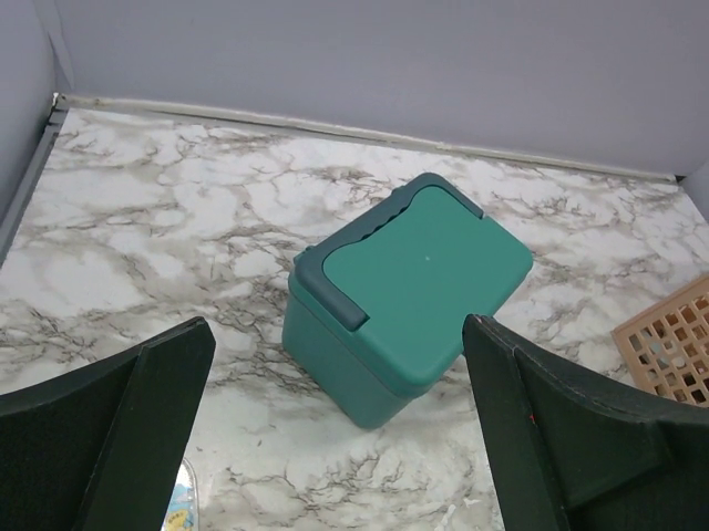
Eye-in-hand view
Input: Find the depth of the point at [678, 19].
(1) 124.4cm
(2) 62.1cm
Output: (2)
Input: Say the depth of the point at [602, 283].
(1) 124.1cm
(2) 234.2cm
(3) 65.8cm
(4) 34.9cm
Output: (3)
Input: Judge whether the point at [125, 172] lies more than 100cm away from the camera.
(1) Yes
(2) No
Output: (2)
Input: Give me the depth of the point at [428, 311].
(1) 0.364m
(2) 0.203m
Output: (1)
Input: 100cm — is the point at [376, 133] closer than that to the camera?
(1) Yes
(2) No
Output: (1)
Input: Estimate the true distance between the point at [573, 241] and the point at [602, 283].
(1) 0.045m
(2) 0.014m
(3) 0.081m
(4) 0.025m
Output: (3)
